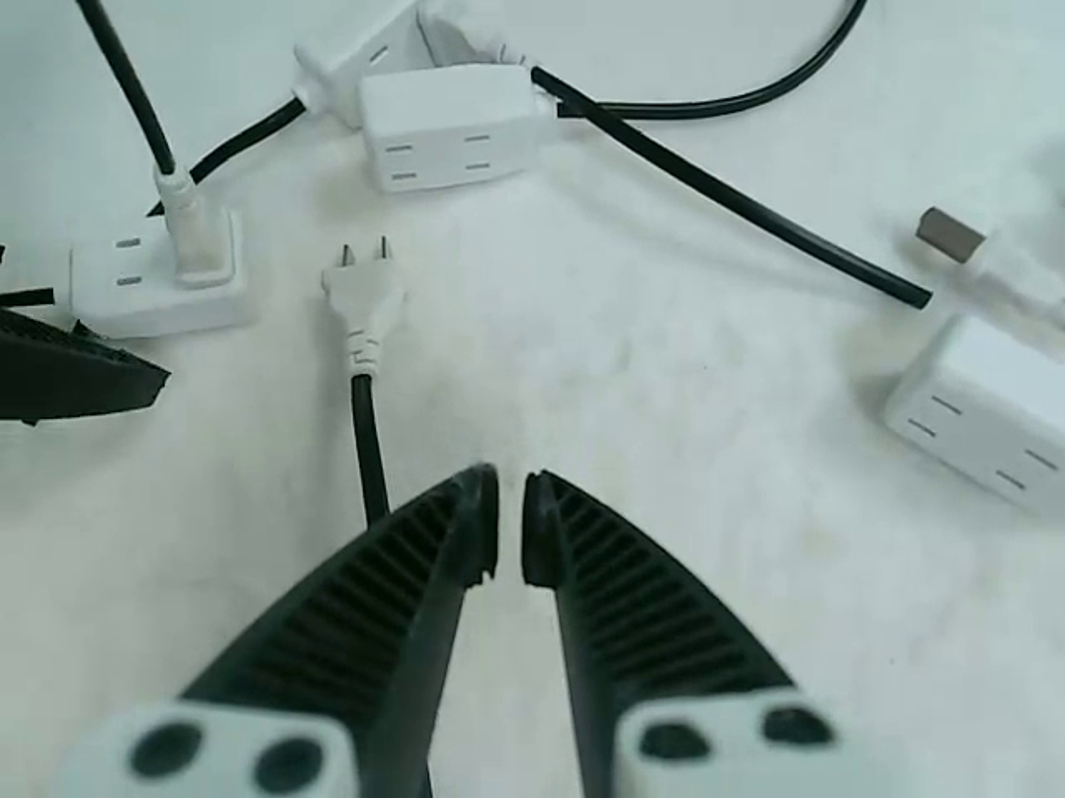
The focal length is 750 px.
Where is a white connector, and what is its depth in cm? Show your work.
Position in the image: (456, 125)
Edge pixels: (365, 137), (553, 114)
Span in pixels = √((553 - 365)² + (137 - 114)²) = 189 px
Actual span ≈ 5.5 cm
Distance = focal length · actual span / span in pixels = 750 · 5.5 / 189 = 21.8 cm
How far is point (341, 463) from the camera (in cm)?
20.2
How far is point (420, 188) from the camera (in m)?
0.225
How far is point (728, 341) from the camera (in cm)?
20.2
